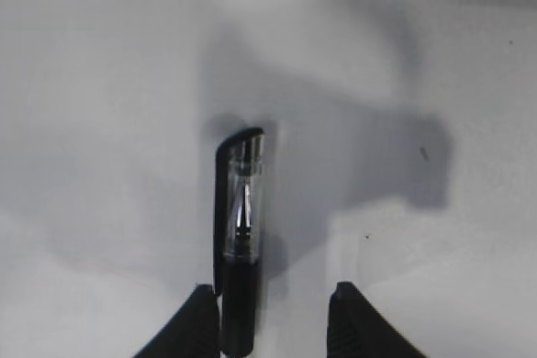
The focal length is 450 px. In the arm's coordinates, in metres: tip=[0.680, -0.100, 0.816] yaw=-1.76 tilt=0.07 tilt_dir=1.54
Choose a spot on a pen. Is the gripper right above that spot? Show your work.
Pen: pixel (240, 239)
Going straight down, the gripper lands at: (272, 265)
Error right in the picture ≈ -0.008 m
Error up in the picture ≈ 0.012 m
Picture right, in the arm's axes = (cos(yaw), sin(yaw)) = (cos(-1.76), sin(-1.76)) = (-0.188, -0.982)
Picture up, in the arm's axes = (-sin(yaw), cos(yaw)) = (0.982, -0.188)
Move = error right · picture right + error up · picture up = -0.008 · (-0.188, -0.982) + 0.012 · (0.982, -0.188) = (0.013, 0.006) m
New position = tip + move = (0.680, -0.100) + (0.013, 0.006) = (0.693, -0.094) m
Distance to move = √(0.013² + 0.006²) = 0.014 m
Lined up (within 0.02 m)? 0.014 < 0.02, so yes
